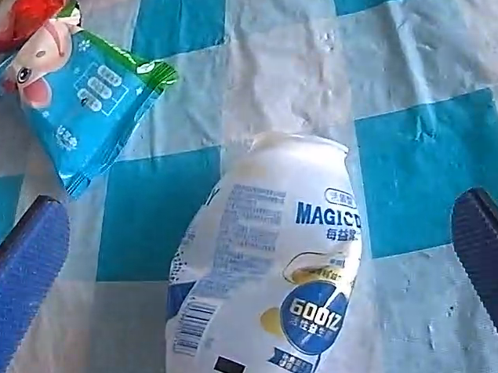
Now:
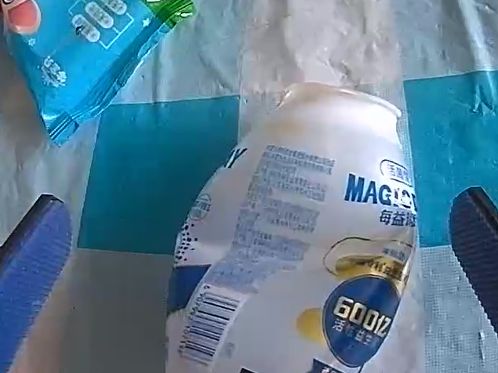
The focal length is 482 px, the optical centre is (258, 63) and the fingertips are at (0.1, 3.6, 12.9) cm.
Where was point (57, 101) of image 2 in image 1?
[71, 162]
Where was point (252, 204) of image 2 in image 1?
[225, 232]
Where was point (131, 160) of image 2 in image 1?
[135, 206]
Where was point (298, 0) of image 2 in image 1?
[265, 59]
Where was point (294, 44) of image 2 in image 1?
[262, 97]
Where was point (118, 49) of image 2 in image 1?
[117, 116]
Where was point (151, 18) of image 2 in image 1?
[143, 87]
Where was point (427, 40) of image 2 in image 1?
[374, 82]
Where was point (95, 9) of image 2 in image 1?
[96, 82]
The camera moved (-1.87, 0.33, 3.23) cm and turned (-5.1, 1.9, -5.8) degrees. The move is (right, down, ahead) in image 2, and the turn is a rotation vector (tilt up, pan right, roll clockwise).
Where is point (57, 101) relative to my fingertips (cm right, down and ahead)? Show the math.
Match in image 1: (71, 162)
Lens distortion: too large to triangulate
Estimated depth ~ 17.0 cm
Right of the camera ~ -7.6 cm
Down from the camera ~ 1.4 cm
Offset = (right, down, depth) - fingertips = (-7.6, 1.4, 17.0) - (0.1, 3.6, 12.9) = (-7.7, -2.2, 4.1) cm
Between the fingers? no
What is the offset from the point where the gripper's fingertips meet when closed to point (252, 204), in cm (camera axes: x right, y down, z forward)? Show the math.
Match in image 1: (225, 232)
Lens distortion: small
With the camera's turn undone = (225, 232) rotated by (5.1, -1.9, 5.8) degrees = (196, 181)
Shift in x = 196 - 252 = -56 px
Pixels from centre = 196 - 258 = -62 px
Depth = (focal length * move right - pixels from centre * move ahead) / shift = (482 * (-1.87) - (-62) * 3.23) / (-56) = (-901.34 - (-200.26)) / (-56) = -701.08 / (-56) = 12.5 cm
Right of the camera ~ -0.2 cm
Down from the camera ~ 3.8 cm
Offset = (right, down, depth) - fingertips = (-0.2, 3.8, 12.5) - (0.1, 3.6, 12.9) = (-0.3, 0.2, -0.4) cm
Between the fingers? yes
